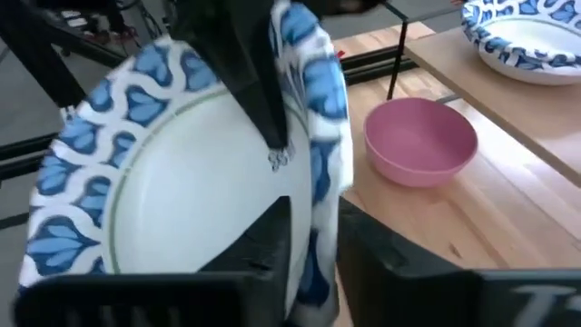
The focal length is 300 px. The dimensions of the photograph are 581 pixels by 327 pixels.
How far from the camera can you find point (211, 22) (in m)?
0.14

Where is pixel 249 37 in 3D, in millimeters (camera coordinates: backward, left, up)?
(-126, 17, 54)

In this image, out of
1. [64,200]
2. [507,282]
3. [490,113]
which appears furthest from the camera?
[490,113]

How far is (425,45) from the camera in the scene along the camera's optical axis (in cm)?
40.5

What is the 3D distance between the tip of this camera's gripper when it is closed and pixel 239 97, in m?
0.07

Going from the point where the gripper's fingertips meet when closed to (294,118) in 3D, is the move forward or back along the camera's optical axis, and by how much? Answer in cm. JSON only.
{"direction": "forward", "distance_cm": 3.2}

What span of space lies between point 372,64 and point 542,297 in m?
0.65

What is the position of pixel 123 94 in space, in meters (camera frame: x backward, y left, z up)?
(-0.174, 0.098, 0.040)

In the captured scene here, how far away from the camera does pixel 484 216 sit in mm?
391

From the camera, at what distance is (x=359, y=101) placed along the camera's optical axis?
564 mm

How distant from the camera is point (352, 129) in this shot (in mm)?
517

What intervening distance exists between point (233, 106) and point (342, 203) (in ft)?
0.33

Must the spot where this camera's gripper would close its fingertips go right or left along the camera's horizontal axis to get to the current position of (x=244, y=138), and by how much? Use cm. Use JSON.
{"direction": "left", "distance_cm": 3.5}

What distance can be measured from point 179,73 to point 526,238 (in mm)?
436

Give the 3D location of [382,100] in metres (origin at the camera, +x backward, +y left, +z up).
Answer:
(-0.561, -0.178, 0.119)

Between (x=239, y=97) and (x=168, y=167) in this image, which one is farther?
(x=168, y=167)

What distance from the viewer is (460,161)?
39.1 cm

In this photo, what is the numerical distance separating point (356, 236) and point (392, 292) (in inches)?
0.77

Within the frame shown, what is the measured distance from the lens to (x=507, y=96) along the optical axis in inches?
12.67

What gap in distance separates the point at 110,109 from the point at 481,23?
43.4 cm

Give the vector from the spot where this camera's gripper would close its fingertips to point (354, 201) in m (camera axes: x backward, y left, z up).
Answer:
(-0.313, -0.083, -0.035)

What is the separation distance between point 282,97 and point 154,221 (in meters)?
0.10

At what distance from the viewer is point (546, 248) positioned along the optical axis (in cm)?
35.7

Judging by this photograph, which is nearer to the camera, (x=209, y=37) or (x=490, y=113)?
(x=209, y=37)

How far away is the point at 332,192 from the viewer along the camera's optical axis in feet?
0.28

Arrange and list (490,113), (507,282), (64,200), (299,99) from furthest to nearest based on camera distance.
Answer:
1. (490,113)
2. (64,200)
3. (299,99)
4. (507,282)

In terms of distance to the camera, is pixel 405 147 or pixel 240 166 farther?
pixel 405 147
